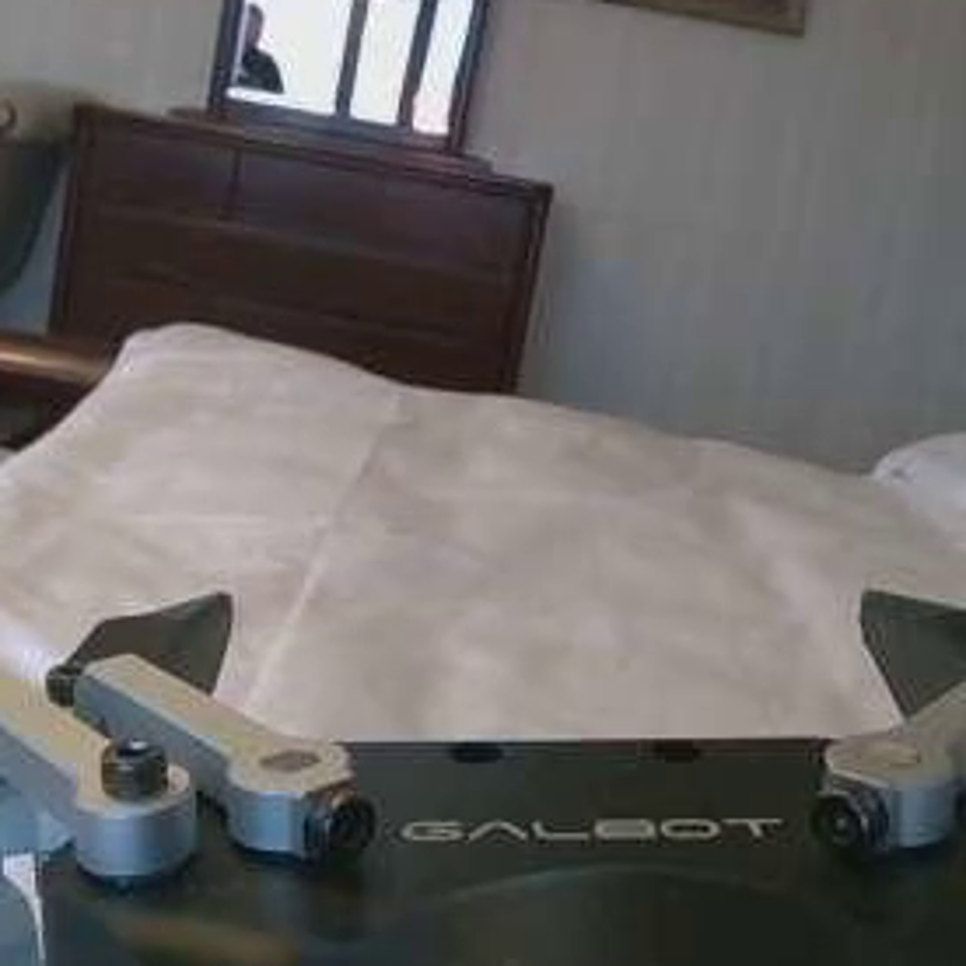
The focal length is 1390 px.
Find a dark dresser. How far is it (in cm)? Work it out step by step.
Pixel: (379, 260)
Endpoints: (64, 217), (532, 282)
Size in the image = sqrt((532 - 64)^2 + (282 - 217)^2) = 472 px
Actual size ≈ 114.0 cm
Distance from the camera = focal length * actual size / size in the image = 1390 * 114.0 / 472 = 335.7 cm
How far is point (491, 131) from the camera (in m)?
3.78
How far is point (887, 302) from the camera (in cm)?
384.4
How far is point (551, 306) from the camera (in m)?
3.83
